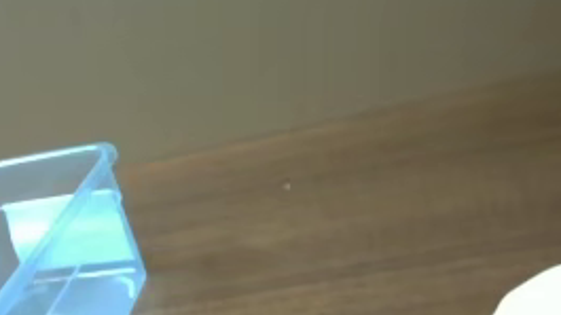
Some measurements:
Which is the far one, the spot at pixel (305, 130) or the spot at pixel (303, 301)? spot at pixel (305, 130)
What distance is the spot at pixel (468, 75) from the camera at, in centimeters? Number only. 61.4
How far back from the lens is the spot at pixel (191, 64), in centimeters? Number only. 62.0
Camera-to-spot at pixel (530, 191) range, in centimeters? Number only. 45.3
